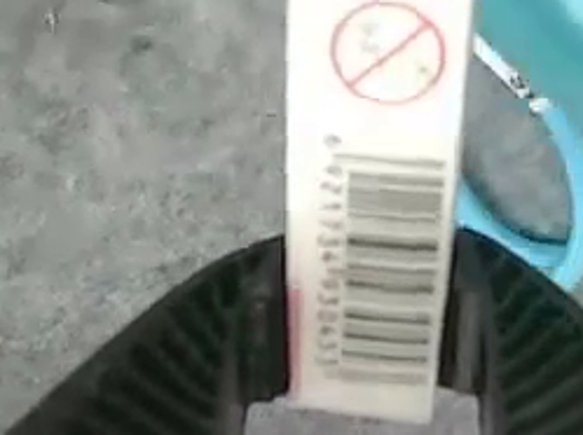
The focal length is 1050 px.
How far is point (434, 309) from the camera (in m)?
0.117
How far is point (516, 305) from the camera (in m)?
0.116
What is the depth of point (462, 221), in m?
0.201
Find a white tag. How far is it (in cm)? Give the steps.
Pixel: (375, 134)
Opposite edges: (286, 139), (459, 144)
Apparent span = sqrt((459 - 286)^2 + (144 - 139)^2) = 173 px
Physical span ≈ 1.7 cm
Depth = focal length * physical span / apparent span = 1050 * 1.7 / 173 = 10.3 cm
